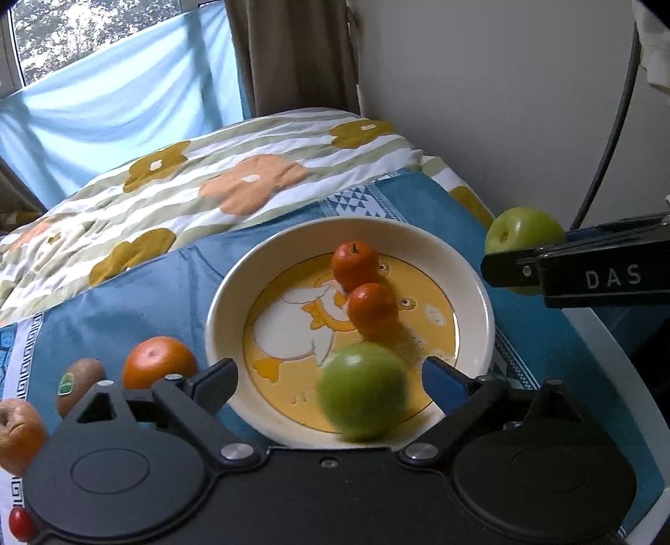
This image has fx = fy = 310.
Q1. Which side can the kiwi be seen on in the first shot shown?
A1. left

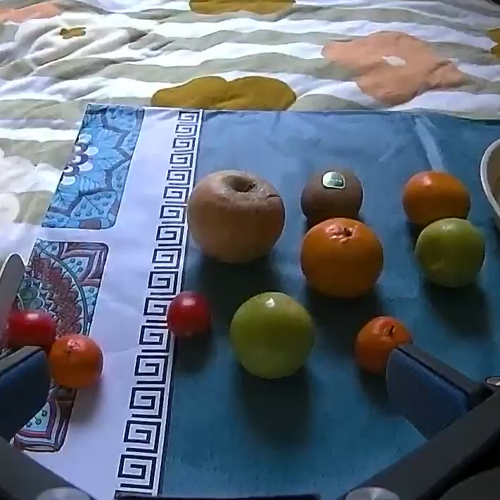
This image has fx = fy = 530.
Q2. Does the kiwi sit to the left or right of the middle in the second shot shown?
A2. right

